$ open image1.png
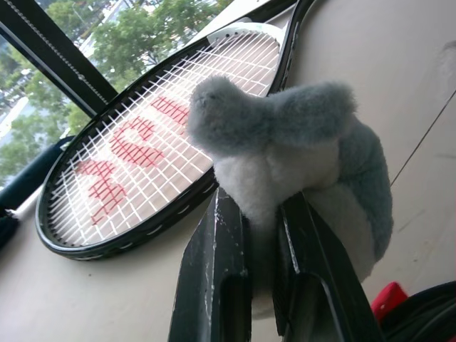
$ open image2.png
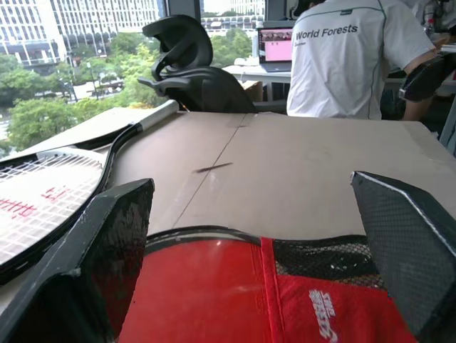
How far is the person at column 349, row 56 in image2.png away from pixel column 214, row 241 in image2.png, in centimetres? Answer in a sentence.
The Euclidean distance from the person at column 349, row 56 in image2.png to pixel column 214, row 241 in image2.png measures 88.1 cm.
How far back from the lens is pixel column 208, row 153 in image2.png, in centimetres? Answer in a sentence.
Along the camera's viewing axis, pixel column 208, row 153 in image2.png is 48.5 cm out.
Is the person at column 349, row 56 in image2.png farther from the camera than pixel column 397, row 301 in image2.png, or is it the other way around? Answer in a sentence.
Checking the person at column 349, row 56 in image2.png against pixel column 397, row 301 in image2.png, the farther from the camera turns out to be the person at column 349, row 56 in image2.png.
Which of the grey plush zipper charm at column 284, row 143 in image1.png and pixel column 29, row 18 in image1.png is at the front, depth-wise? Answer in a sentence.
Between pixel column 29, row 18 in image1.png and the grey plush zipper charm at column 284, row 143 in image1.png, the nearer to the camera turns out to be the grey plush zipper charm at column 284, row 143 in image1.png.
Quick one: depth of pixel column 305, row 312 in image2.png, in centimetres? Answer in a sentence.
Measured from the camera, pixel column 305, row 312 in image2.png is 20.5 cm away.
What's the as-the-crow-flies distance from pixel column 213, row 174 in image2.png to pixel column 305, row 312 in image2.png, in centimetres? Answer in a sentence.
The 3D distance between pixel column 213, row 174 in image2.png and pixel column 305, row 312 in image2.png comes to 25.1 cm.
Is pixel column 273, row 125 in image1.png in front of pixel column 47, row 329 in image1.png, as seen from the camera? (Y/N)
Y
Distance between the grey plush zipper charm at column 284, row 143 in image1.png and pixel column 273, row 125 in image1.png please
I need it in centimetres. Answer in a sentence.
The actual distance between the grey plush zipper charm at column 284, row 143 in image1.png and pixel column 273, row 125 in image1.png is close to 0.5 cm.
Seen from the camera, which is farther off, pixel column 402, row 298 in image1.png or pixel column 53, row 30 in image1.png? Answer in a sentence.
Seen from the camera, of pixel column 402, row 298 in image1.png and pixel column 53, row 30 in image1.png the further one is pixel column 53, row 30 in image1.png.
